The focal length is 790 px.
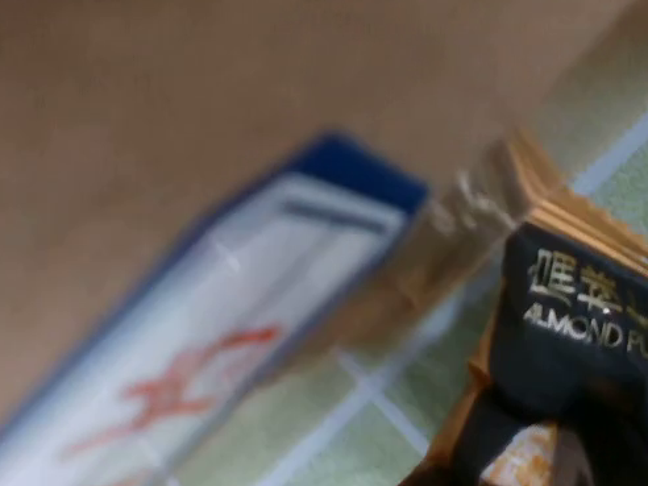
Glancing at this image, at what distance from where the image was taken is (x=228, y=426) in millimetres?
157

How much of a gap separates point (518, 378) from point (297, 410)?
5.8 cm

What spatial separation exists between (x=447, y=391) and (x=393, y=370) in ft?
0.034

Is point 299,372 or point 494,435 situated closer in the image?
point 494,435

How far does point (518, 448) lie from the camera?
0.354 ft

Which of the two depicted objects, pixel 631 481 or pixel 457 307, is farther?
pixel 457 307

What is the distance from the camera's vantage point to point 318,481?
0.154 meters

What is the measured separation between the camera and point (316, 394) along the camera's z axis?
151mm

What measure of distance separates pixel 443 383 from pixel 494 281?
0.069ft

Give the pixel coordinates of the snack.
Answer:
(598, 314)

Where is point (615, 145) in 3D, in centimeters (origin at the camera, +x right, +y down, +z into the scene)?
(4.7, -1.6, 12.9)

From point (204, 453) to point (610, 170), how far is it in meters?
0.093

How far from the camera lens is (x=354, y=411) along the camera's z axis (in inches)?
5.91

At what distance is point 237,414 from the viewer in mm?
156

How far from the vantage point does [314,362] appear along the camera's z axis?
0.491 ft

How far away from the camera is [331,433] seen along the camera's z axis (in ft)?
0.500

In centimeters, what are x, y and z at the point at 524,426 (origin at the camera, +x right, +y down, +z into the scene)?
(2.7, 2.5, 10.7)
